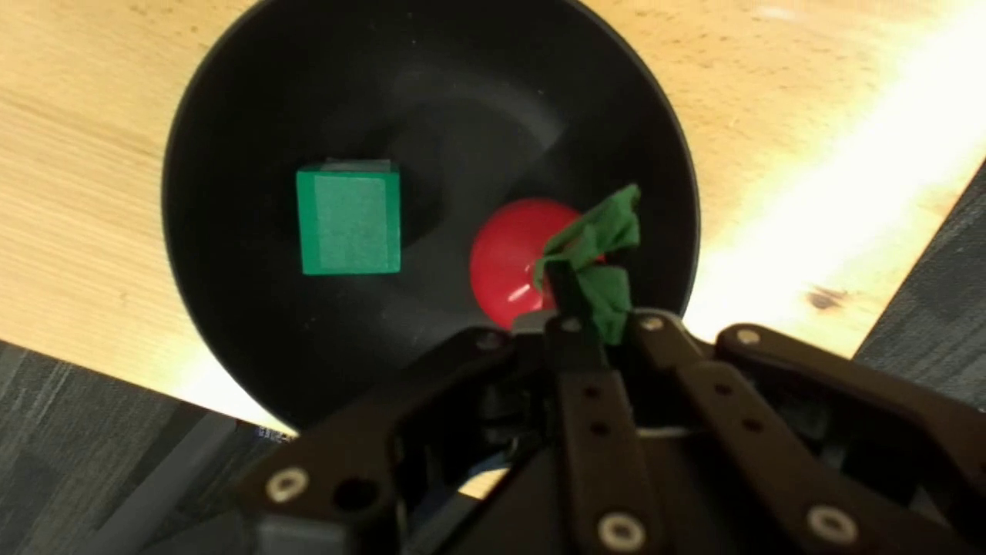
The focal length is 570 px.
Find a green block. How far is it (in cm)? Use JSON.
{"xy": [347, 190], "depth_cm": 20.9}
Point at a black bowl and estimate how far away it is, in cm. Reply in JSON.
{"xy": [498, 93], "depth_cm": 22.1}
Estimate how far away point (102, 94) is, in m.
0.235
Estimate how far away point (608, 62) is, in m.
0.164
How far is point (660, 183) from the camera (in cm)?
18.0
